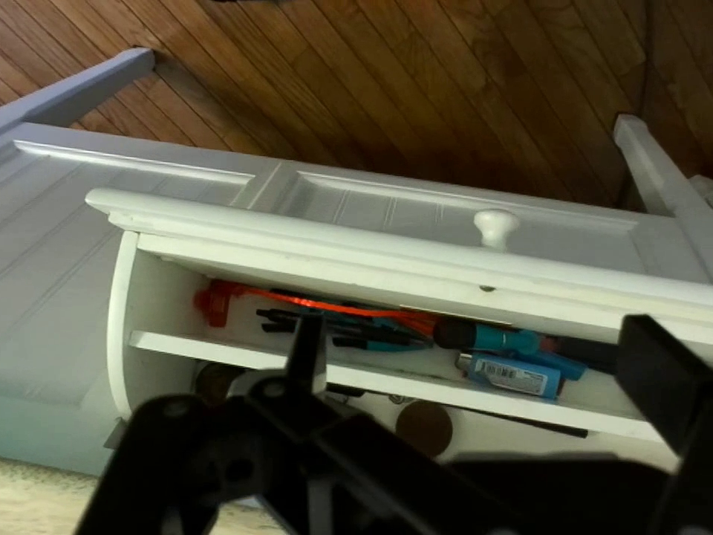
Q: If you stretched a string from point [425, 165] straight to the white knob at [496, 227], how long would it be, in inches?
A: about 36.3 in
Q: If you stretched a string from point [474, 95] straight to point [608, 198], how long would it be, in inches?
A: about 15.3 in
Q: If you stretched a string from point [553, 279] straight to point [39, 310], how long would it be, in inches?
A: about 16.6 in
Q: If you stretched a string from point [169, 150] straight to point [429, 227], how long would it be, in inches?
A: about 14.5 in
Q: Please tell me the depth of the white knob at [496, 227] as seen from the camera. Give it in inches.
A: about 13.2 in
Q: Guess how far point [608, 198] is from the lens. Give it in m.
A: about 1.203 m
